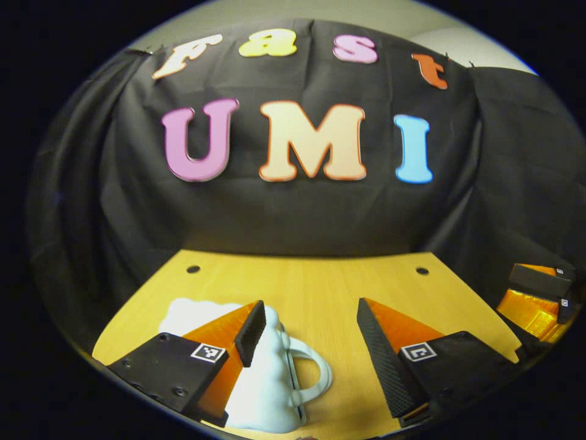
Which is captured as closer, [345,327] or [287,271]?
[345,327]

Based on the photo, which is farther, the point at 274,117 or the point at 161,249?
the point at 161,249

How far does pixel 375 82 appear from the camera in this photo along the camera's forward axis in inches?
17.71

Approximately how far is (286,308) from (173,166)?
62.8cm

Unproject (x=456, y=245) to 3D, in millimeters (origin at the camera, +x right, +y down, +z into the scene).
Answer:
(755, 132, 664)

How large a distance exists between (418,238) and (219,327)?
0.790 meters

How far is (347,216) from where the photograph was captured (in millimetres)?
637

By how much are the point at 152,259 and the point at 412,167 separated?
113.6cm

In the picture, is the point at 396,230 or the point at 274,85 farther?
the point at 396,230

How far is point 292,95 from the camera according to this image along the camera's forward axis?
47.8 centimetres

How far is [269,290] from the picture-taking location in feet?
1.749

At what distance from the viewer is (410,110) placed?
486 mm

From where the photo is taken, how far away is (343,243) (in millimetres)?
680

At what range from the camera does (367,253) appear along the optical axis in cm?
69.7

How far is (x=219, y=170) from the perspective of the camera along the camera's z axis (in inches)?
22.44

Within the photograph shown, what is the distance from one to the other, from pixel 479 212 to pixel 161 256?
4.708ft

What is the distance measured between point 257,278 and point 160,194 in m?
0.506

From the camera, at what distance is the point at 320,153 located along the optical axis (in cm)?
55.3

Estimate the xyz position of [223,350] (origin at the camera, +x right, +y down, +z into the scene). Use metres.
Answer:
(-0.036, 0.070, 0.069)

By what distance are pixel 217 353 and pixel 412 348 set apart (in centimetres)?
8.9

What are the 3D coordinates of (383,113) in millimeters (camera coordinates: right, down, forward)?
(280, -395, 497)
